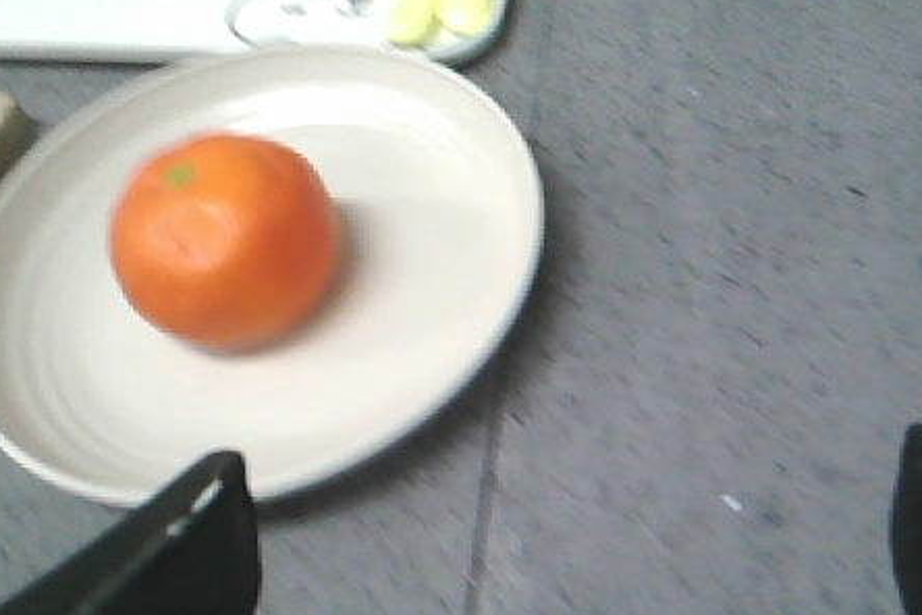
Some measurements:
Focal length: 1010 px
Rotating the image by a half turn, which half holds the plate located at [86, 393], left or right?
=> right
Is it true that the part of the plate located at [86, 393] is anywhere but the left half of the image?
=> no
If the orange located at [225, 225] slid sideways at a constant speed, which way, right or left, would get it out of the photo later?
=> right
Splitting the image down the middle, would the left piece hold more or less of the orange located at [225, 225] than the right piece?
=> more
